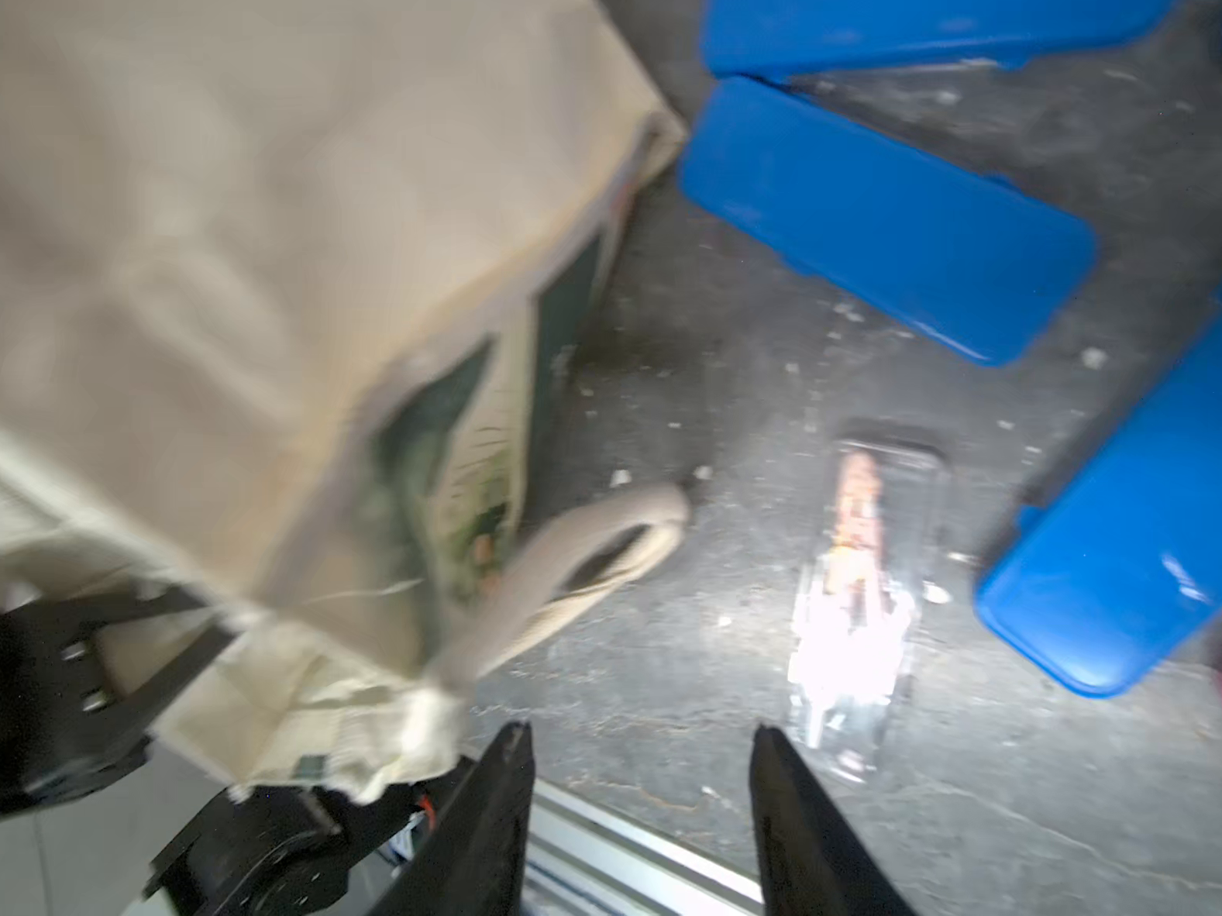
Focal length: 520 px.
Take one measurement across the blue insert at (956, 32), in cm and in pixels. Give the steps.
Actual size: about 15.4 cm
Opposite edges: (703, 32), (1144, 32)
Size in the image = 1144 - 703 = 441 px
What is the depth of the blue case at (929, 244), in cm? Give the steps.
Actual size: about 15.7 cm
Opposite edges: (694, 134), (1058, 305)
Size in the image = sqrt((1058 - 694)^2 + (305 - 134)^2) = 402 px
Depth = focal length * actual size / size in the image = 520 * 15.7 / 402 = 20.3 cm
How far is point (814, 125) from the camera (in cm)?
20.8
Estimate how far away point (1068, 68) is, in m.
0.178
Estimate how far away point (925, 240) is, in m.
0.191
